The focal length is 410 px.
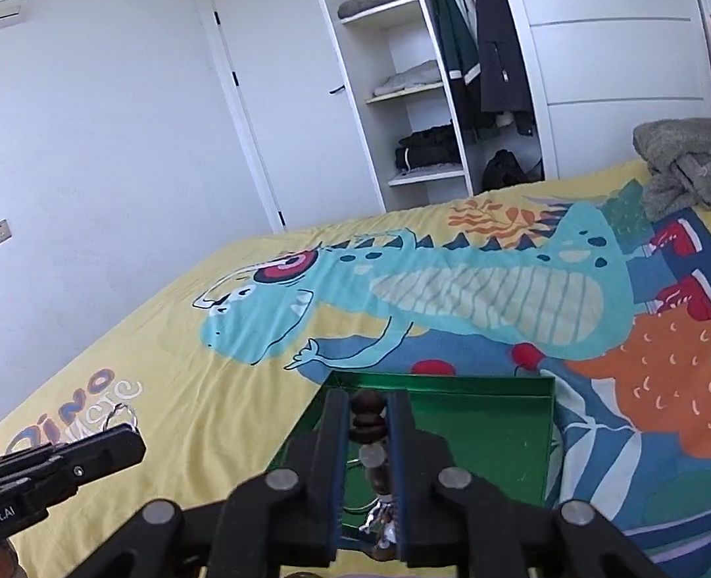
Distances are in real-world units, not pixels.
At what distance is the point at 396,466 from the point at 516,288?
626 mm

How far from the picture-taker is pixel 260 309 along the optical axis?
0.887 metres

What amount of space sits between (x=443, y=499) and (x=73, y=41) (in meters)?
2.426

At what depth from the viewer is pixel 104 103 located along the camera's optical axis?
1667 millimetres

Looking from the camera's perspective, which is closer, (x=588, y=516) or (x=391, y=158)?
(x=588, y=516)

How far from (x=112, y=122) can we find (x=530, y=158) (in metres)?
2.096

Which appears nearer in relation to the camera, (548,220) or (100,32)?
(548,220)

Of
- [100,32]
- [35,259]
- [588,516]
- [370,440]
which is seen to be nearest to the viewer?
[588,516]

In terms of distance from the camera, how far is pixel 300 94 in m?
2.218

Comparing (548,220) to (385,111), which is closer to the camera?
(548,220)

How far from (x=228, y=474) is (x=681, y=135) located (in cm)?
94.4

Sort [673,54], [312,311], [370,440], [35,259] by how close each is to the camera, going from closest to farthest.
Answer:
[370,440]
[312,311]
[673,54]
[35,259]

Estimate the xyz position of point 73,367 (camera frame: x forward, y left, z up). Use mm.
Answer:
(927, 800, -219)

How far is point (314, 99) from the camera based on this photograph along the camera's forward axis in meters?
2.199

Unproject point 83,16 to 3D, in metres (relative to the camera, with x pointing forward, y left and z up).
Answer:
(1.436, 1.491, 1.481)

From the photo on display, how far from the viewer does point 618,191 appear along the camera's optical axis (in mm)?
841

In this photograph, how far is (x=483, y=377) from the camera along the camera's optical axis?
1.510 feet

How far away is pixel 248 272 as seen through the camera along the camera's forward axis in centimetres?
115.4

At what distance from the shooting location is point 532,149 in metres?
1.607

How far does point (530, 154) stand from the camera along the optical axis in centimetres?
162.1

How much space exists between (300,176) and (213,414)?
2.149 metres

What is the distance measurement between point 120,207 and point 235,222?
0.856 meters

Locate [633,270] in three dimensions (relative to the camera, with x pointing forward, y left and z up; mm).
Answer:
(564, -467, 32)
